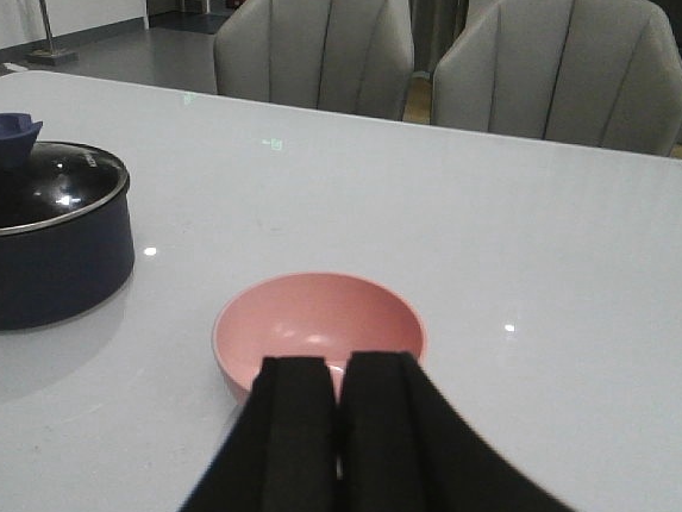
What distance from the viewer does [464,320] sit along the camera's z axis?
480 mm

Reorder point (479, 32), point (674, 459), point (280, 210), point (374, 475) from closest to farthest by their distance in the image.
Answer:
1. point (374, 475)
2. point (674, 459)
3. point (280, 210)
4. point (479, 32)

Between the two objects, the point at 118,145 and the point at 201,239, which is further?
the point at 118,145

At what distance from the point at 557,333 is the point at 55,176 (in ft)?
1.362

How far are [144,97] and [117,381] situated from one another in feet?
2.232

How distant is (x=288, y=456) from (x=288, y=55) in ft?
4.596

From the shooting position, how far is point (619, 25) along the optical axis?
114.8cm

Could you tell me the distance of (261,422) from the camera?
90 mm

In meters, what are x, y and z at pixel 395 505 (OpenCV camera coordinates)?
(0.007, 0.031, 0.074)

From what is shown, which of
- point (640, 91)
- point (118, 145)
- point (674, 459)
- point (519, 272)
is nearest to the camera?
point (674, 459)

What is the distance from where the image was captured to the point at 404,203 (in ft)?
2.168

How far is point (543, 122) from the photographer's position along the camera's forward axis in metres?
1.252

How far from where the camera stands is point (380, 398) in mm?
95

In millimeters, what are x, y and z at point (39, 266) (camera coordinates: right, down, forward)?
(-214, 7, 414)

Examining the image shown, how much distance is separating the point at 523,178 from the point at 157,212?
1.455 feet

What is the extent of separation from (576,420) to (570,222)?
299 mm

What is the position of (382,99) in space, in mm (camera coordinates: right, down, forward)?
(92, -345, 1284)

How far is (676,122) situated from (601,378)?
82.2 centimetres

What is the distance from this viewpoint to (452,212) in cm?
64.6

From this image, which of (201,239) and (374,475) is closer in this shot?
(374,475)

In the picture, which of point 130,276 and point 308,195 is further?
point 308,195

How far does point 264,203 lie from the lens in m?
0.643

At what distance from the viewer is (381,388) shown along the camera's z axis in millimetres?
99
